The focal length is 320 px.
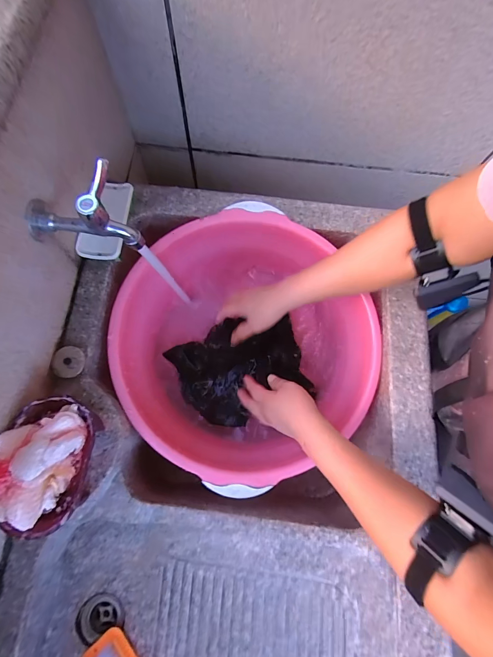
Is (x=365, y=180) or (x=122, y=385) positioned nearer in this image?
(x=122, y=385)

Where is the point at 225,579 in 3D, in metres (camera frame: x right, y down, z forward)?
(-0.029, 0.356, 0.454)

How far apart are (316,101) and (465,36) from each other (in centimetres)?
22.2

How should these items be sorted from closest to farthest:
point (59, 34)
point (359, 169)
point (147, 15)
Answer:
point (59, 34)
point (147, 15)
point (359, 169)

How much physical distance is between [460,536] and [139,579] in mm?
436

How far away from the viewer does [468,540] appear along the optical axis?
0.934 ft

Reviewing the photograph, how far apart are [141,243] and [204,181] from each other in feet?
1.432

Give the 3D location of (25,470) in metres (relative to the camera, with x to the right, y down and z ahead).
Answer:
(-0.240, 0.154, 0.348)

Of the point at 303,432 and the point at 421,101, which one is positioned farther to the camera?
the point at 421,101

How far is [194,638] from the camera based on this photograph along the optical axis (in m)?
0.445

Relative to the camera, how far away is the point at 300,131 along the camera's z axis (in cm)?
63.6

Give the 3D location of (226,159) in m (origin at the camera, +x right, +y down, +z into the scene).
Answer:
(-0.045, -0.380, 0.722)

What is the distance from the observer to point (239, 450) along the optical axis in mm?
556

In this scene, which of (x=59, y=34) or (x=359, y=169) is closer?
(x=59, y=34)

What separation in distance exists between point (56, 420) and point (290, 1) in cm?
64.3

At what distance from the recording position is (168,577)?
468 millimetres

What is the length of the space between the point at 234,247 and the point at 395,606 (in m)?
0.591

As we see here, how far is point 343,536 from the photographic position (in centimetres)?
43.3

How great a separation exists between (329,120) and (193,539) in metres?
0.759

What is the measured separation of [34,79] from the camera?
36.9 cm

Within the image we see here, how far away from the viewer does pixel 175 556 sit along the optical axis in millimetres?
473

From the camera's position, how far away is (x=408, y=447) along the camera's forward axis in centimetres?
46.2

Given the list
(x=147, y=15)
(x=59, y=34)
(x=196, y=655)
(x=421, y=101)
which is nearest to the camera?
(x=59, y=34)
